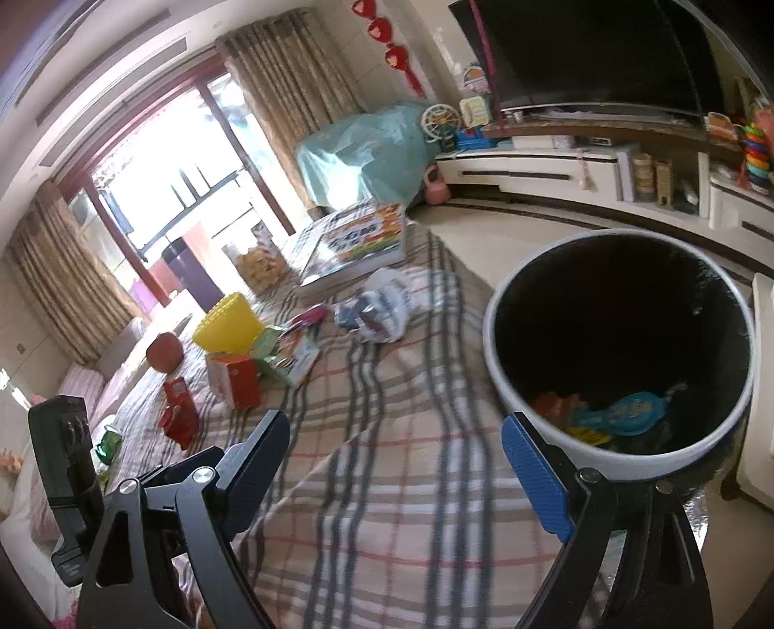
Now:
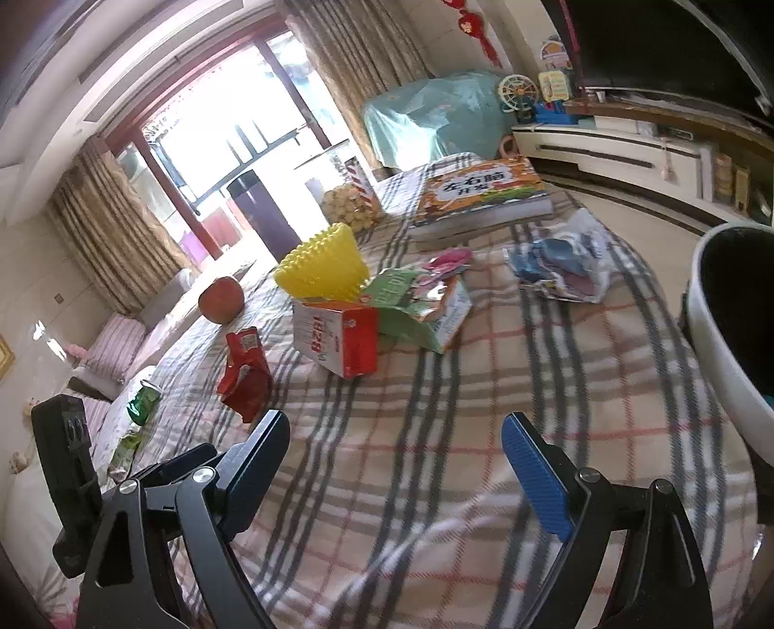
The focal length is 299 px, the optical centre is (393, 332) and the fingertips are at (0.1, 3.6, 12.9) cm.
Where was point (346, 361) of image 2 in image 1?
[235, 399]
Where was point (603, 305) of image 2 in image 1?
[400, 343]
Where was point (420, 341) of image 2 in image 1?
[283, 381]
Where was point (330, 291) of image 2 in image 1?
[232, 346]
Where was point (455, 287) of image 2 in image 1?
[300, 340]
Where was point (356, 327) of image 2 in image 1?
[239, 374]
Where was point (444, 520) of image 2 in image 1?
[283, 498]
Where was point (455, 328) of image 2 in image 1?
[307, 369]
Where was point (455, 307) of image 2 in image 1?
[305, 354]
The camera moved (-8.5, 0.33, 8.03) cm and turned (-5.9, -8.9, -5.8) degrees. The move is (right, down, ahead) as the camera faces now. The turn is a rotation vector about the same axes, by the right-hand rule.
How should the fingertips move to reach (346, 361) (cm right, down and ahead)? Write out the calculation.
Same point in image 1: (235, 399)
Lens distortion: too large to triangulate
Depth ≈ 20.4 cm
Right of the camera = (x - centre x) * depth / focal length = (346 - 393) * 20.4 / 299 = -3.2 cm
Down from the camera = (y - centre y) * depth / focal length = (361 - 332) * 20.4 / 299 = 2.0 cm
Offset = (right, down, depth) - fingertips = (-3.2, 2.0, 20.4) - (0.1, 3.6, 12.9) = (-3.3, -1.6, 7.5) cm
If I closed now, would that point be between the fingertips? no
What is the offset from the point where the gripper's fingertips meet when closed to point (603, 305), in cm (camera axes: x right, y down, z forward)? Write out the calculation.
Same point in image 1: (400, 343)
Lens distortion: too large to triangulate
Depth ≈ 14.7 cm
Right of the camera ≈ 12.7 cm
Down from the camera ≈ -1.6 cm
Offset = (right, down, depth) - fingertips = (12.7, -1.6, 14.7) - (0.1, 3.6, 12.9) = (12.6, -5.2, 1.8) cm
If I closed now, would that point be between the fingertips? no
